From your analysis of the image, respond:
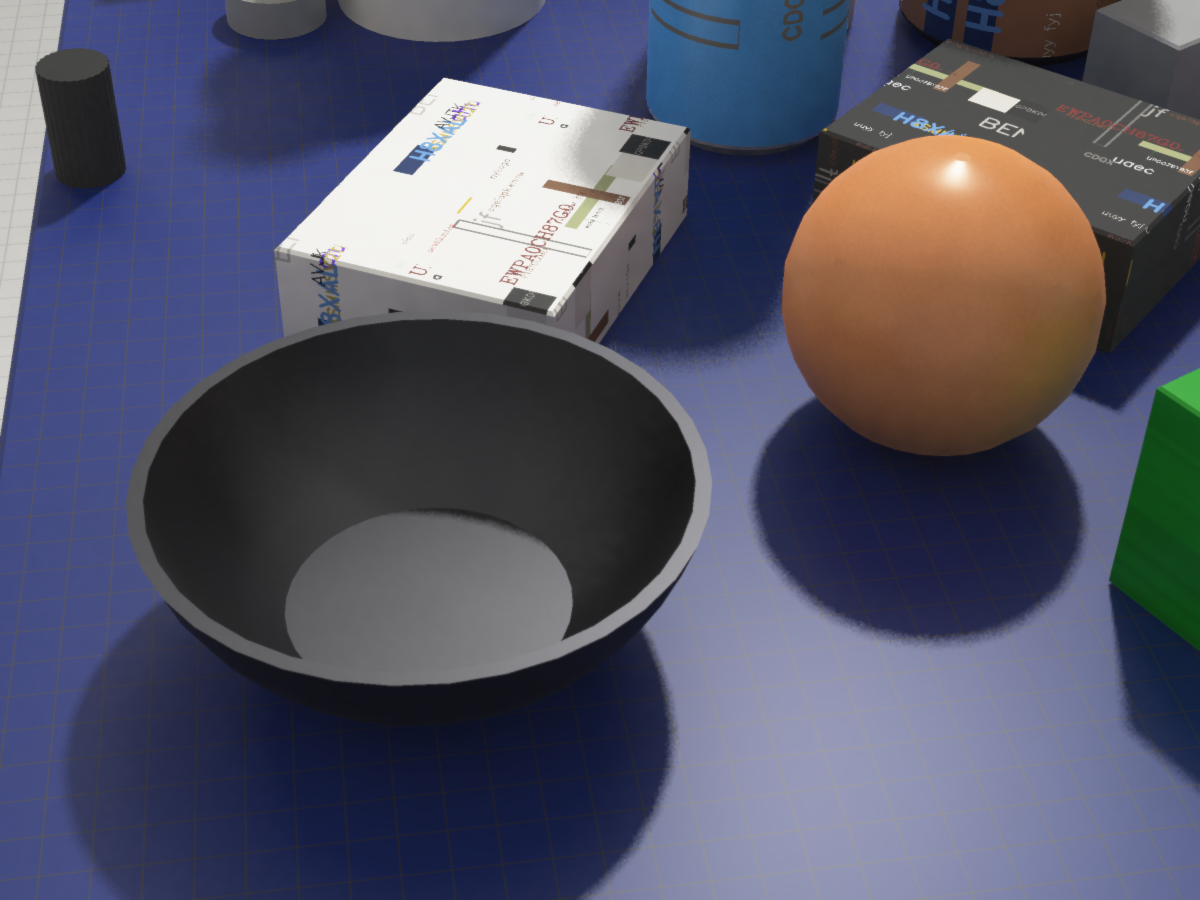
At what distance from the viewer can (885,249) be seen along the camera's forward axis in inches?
14.46

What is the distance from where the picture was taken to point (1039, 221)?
0.368 m

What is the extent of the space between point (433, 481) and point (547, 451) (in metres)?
0.025

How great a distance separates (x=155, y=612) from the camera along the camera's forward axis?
0.366 m

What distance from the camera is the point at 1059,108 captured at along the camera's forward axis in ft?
1.528

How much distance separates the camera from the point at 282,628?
0.357 m

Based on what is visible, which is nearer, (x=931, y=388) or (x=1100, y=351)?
(x=931, y=388)

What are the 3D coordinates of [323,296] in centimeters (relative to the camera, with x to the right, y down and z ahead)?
(-6.2, -3.4, 42.3)

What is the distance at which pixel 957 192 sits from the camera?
0.368 m

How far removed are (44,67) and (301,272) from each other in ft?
0.352

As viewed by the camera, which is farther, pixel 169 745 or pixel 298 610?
pixel 298 610

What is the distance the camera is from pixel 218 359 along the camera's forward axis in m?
0.431

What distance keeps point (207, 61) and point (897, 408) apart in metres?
0.263

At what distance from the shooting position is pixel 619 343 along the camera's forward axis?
17.26 inches

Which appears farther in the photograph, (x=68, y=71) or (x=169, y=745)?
(x=68, y=71)

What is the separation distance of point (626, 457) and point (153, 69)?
0.242 metres

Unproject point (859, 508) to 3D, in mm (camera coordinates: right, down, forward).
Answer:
(54, 12, 394)
